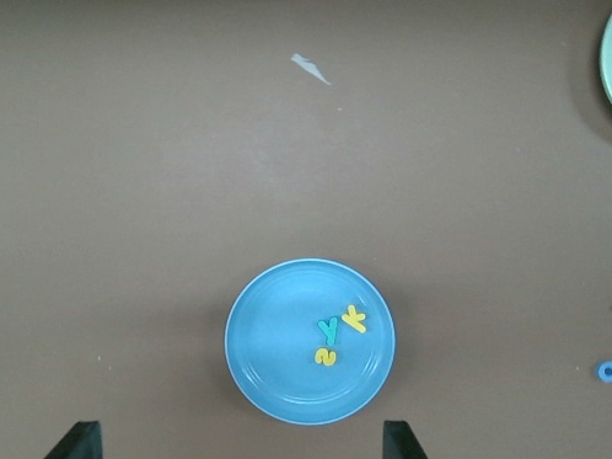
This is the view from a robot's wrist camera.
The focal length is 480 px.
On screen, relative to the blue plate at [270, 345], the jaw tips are lower.
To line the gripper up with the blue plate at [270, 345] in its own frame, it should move 6 millimetres to the right and 85 millimetres down.
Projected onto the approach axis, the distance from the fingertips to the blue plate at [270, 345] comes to 400 millimetres.
